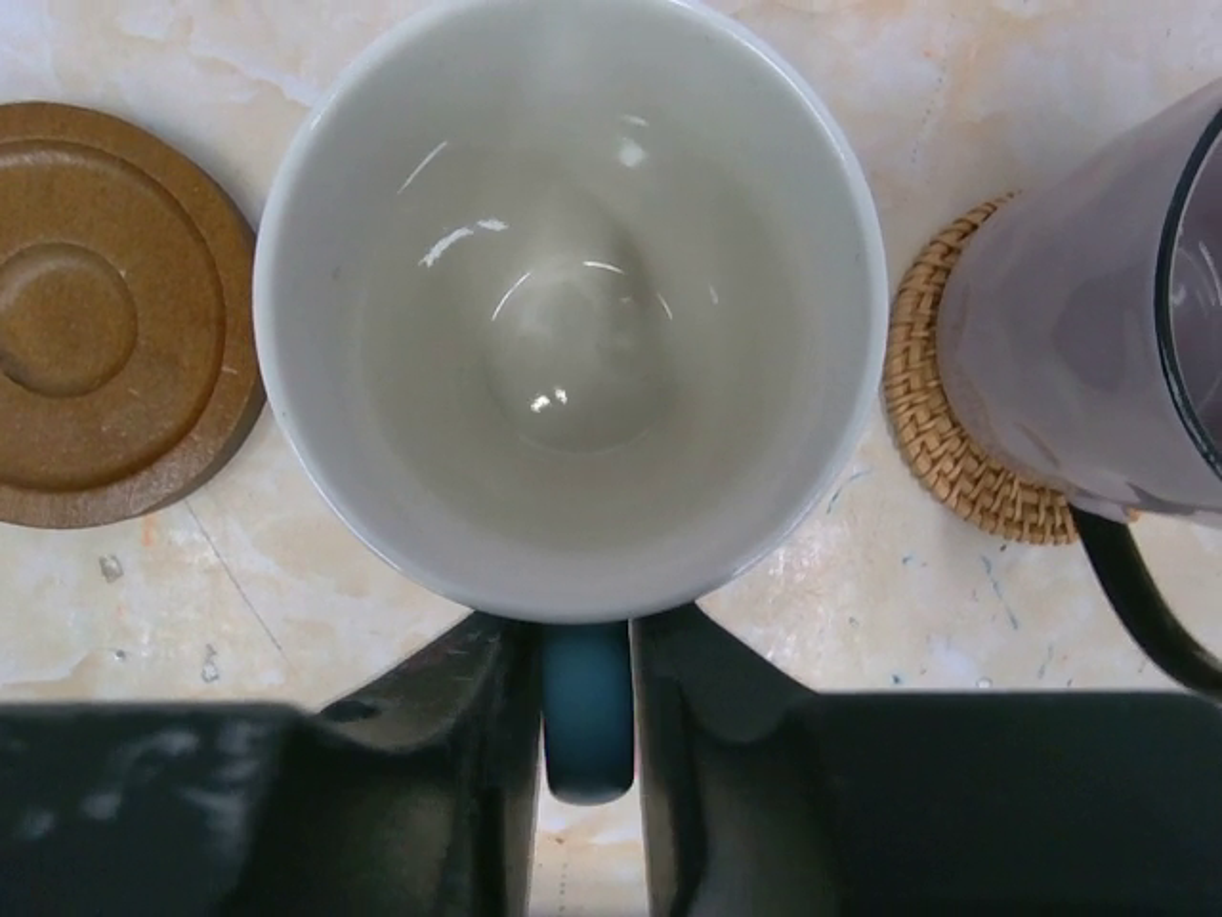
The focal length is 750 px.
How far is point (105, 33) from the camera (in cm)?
19.6
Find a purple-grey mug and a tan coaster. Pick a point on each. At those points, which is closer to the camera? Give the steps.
Purple-grey mug: pixel (1079, 319), depth ≈ 13.5 cm
Tan coaster: pixel (128, 371), depth ≈ 19.5 cm
Depths: 13.5 < 19.5
Answer: purple-grey mug
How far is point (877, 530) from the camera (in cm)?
21.3
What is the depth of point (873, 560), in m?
0.213
